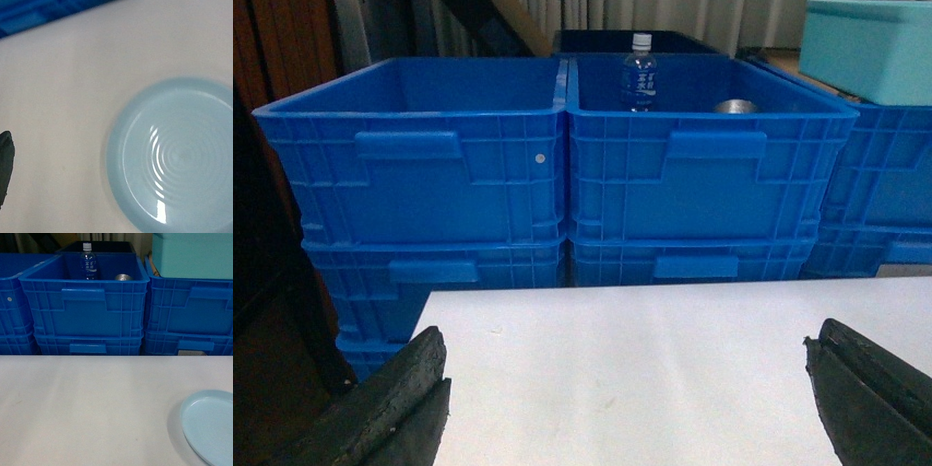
Input: In the gripper frame, what is the left/right and up/down move toward the blue tray at x=188, y=158?
a) 8.4 cm to the left, 16.7 cm up b) 8.4 cm to the left, 16.7 cm down c) 8.4 cm to the right, 16.7 cm up d) 8.4 cm to the right, 16.7 cm down
Output: d)
Input: By how much should the gripper move forward to bring its tips level with the blue tray at x=188, y=158?
a) 48.7 cm b) 86.5 cm c) 27.5 cm d) 15.5 cm
Output: d)
